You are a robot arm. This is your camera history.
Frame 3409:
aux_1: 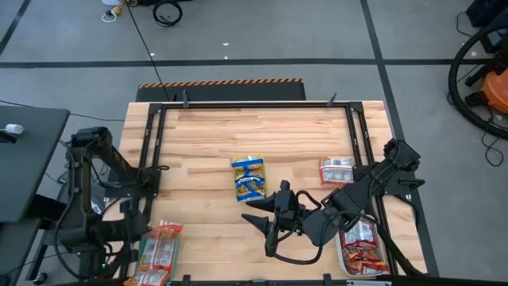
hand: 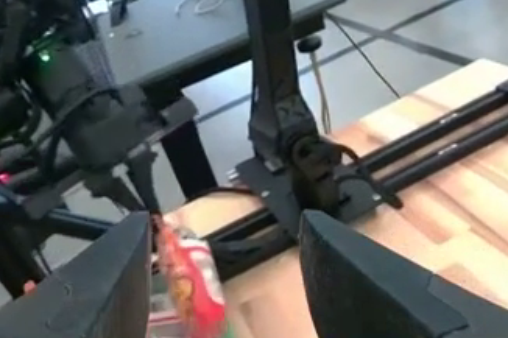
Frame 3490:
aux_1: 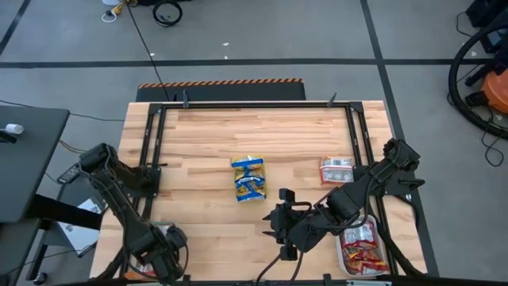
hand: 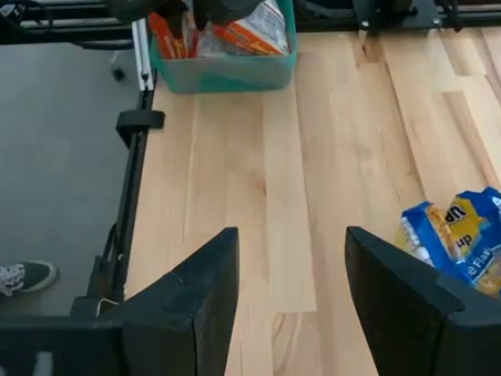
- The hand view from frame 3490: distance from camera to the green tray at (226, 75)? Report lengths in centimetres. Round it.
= 47
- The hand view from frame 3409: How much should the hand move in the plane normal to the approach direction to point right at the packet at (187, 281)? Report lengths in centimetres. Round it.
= left by 1, down by 24
